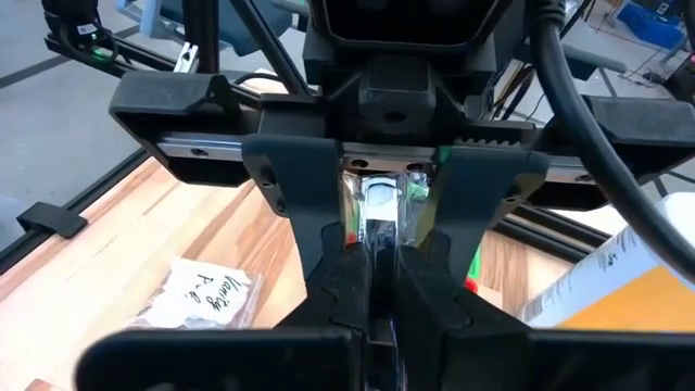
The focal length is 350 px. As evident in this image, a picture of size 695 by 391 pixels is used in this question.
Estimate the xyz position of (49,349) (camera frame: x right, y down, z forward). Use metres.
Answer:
(-0.256, 0.130, 0.301)

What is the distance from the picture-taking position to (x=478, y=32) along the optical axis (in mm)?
103

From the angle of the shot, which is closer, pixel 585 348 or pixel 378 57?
pixel 585 348

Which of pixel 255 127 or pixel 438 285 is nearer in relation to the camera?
pixel 438 285

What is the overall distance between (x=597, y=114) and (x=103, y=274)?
0.42 meters

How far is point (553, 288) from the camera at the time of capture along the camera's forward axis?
38.1cm

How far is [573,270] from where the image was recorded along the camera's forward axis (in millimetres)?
355

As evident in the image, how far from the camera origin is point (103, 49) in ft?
1.83

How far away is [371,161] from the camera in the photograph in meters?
0.13

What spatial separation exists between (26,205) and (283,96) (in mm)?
423

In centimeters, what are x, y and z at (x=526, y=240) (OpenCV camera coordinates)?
(26.3, 6.4, 51.9)

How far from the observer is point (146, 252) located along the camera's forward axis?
379 millimetres

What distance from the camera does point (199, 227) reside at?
0.41 metres

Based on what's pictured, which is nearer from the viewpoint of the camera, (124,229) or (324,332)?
(324,332)

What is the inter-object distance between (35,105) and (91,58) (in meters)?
1.18

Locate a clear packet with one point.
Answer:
(379, 209)

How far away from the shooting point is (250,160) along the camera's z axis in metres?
0.11

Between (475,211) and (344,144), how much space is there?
5.0 centimetres
